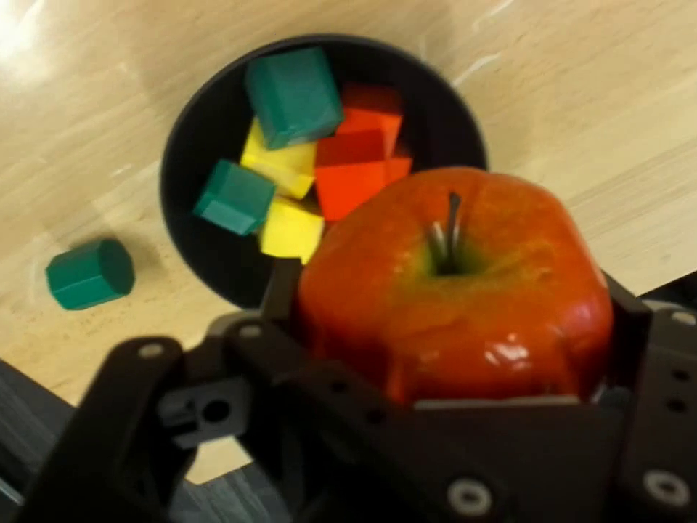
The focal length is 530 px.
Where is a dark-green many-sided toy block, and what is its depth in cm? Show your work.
Position in the image: (294, 99)
Edges: (253, 107), (336, 87)
Apparent span = √((336 − 253)² + (107 − 87)²) = 85 px
Physical span ≈ 4.3 cm
Depth = focal length × physical span ÷ apparent span = 530 × 4.3 ÷ 85 = 26.8 cm
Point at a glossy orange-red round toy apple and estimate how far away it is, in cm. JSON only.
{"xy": [484, 325], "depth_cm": 11.0}
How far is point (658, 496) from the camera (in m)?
0.07
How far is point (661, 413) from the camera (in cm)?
8.1
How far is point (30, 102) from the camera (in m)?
0.32
